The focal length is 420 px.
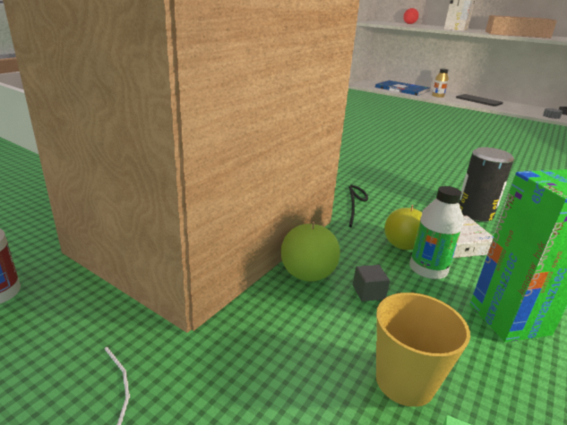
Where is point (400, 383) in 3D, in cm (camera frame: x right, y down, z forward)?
(11.3, 16.4, 40.8)

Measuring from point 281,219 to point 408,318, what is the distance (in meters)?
0.22

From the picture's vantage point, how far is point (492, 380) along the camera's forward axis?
460 mm

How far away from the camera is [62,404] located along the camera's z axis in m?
0.40

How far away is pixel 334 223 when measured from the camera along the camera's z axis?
740 mm

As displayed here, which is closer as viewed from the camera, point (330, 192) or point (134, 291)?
point (134, 291)

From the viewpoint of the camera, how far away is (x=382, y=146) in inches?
43.89

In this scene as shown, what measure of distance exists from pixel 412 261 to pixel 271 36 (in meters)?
0.38

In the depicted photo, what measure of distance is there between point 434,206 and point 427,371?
0.854 ft

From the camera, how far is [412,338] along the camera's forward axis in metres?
0.46

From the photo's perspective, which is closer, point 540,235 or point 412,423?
point 412,423

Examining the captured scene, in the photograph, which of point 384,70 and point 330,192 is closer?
point 330,192

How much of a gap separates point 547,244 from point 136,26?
0.45m

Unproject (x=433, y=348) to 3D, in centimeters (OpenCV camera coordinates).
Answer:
(15.8, 14.3, 44.8)

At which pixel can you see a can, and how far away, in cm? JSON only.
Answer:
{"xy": [485, 182], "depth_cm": 73.7}

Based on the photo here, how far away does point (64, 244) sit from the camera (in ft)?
1.96

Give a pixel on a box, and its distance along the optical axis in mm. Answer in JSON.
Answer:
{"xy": [540, 251], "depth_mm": 453}

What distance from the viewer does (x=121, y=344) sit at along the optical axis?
46.9 cm

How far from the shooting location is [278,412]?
16.03 inches
